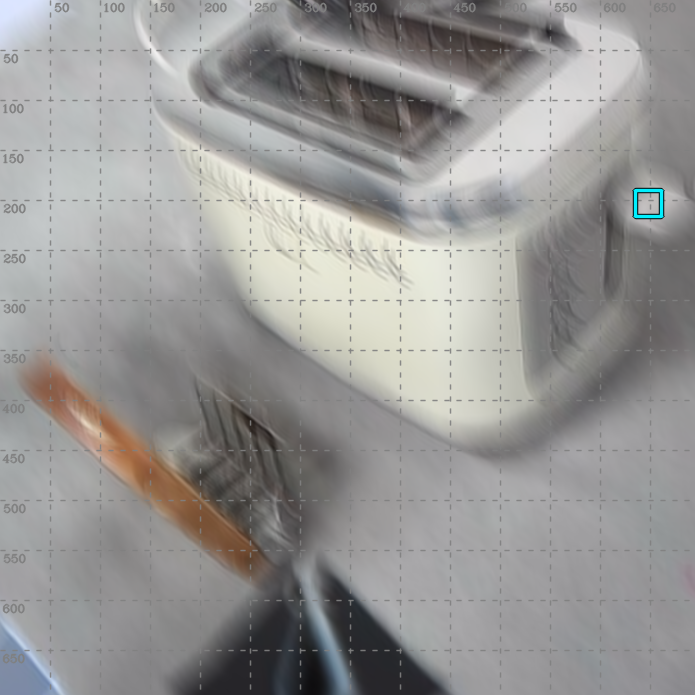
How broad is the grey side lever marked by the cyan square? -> I'd say 2.8 cm.
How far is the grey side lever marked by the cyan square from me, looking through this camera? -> Depth: 36.8 cm.
